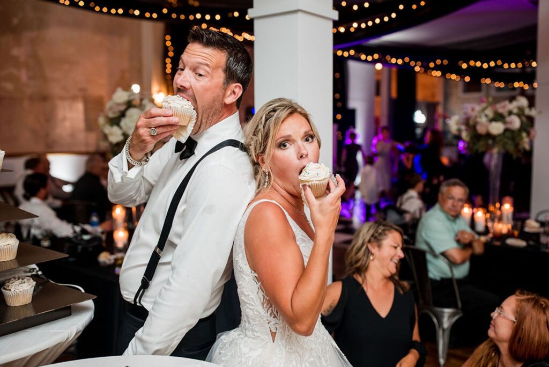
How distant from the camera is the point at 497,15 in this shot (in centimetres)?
976

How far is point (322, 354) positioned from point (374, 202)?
27.7ft

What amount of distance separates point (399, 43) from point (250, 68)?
33.3 feet

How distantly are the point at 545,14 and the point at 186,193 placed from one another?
5762 mm

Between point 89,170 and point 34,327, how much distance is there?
13.2 ft

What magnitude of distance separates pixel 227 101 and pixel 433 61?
9772 mm

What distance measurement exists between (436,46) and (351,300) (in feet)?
35.3

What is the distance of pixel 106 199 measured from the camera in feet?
18.6

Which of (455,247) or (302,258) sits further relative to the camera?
(455,247)

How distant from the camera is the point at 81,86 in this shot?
8.62 m

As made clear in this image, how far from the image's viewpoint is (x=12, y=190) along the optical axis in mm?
7582

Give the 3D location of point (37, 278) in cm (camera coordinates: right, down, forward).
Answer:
(-93, 37, 208)

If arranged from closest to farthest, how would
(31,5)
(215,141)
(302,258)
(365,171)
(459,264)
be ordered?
(302,258) < (215,141) < (459,264) < (31,5) < (365,171)

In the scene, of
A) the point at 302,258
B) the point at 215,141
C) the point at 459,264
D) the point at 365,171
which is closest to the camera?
the point at 302,258

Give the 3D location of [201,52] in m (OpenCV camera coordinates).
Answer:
(-0.25, -0.45, 1.81)

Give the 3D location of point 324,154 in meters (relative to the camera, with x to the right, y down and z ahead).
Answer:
(0.24, -0.14, 2.52)

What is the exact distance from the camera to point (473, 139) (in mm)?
5254

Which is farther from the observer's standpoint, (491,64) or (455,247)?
(491,64)

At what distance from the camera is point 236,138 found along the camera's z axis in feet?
6.31

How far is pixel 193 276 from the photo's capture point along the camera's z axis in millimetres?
1667

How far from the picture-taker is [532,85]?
13586 mm

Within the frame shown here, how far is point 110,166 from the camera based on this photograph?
204cm

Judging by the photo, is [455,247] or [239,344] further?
[455,247]
